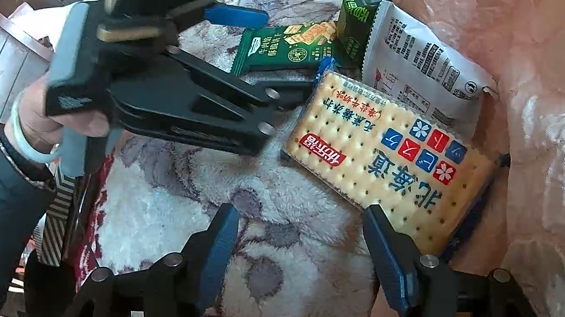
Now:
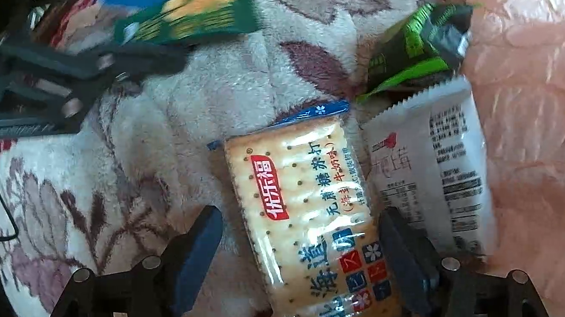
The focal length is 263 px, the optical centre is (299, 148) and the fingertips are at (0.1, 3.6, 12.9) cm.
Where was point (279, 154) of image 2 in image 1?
[314, 125]
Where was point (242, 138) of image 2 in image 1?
[290, 136]
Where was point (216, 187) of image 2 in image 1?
[291, 171]
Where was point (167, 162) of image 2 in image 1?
[246, 174]
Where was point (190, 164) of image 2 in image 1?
[265, 167]
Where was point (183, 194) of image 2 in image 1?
[268, 188]
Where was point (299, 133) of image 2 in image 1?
[315, 103]
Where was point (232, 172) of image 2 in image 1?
[298, 159]
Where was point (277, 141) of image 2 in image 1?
[307, 119]
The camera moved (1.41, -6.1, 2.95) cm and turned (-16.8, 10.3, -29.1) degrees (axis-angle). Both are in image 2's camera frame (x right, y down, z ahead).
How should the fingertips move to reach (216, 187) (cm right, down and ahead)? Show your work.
In image 1: (291, 171)
Lens distortion: small
Without the rotation = (291, 171) rotated by (16.8, -10.3, 29.1) degrees = (253, 76)
Shift in y = 76 - 187 = -111 px
Pixels from centre = 76 - 148 = -72 px
Depth = (focal length × move down - pixels from centre × move ahead) / shift = (263 × (-6.1) - (-72) × 2.95) / (-111) = (-1604.3 - (-212.4)) / (-111) = -1391.9 / (-111) = 12.5 cm
Right of the camera ≈ -4.1 cm
Down from the camera ≈ 2.0 cm
From the fingertips = (right, down, depth) - fingertips = (-4.1, 2.0, 12.5) - (0.1, 3.6, 12.9) = (-4.2, -1.6, -0.4) cm
Would the fingertips close on that exact spot? maybe
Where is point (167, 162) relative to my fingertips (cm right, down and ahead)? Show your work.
In image 1: (246, 174)
Lens distortion: large, but it mostly cancels out here
Without the rotation = (246, 174) rotated by (16.8, -10.3, 29.1) degrees = (207, 54)
Shift in y = 54 - 162 = -108 px
Pixels from centre = 54 - 148 = -94 px
Depth = (focal length × move down - pixels from centre × move ahead) / shift = (263 × (-6.1) - (-94) × 2.95) / (-108) = (-1604.3 - (-277.3)) / (-108) = -1327 / (-108) = 12.3 cm
Right of the camera ≈ -6.8 cm
Down from the camera ≈ 0.7 cm
From the fingertips = (right, down, depth) - fingertips = (-6.8, 0.7, 12.3) - (0.1, 3.6, 12.9) = (-6.9, -2.9, -0.6) cm
Would the fingertips close on that exact spot? no
